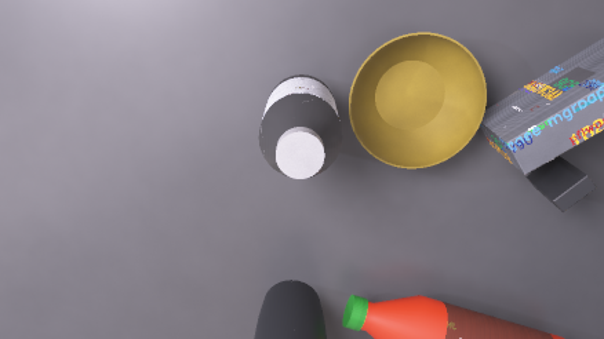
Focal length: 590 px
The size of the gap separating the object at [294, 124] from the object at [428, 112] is 0.9 centimetres.
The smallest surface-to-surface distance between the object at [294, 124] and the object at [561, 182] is 17.2 centimetres.
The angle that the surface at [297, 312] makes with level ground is 88 degrees.
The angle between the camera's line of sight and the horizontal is 73 degrees.
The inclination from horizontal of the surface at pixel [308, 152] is 0 degrees.
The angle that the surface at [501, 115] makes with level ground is 90 degrees.
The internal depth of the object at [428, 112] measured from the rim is 3.3 centimetres.
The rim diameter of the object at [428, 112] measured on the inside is 10.1 centimetres.
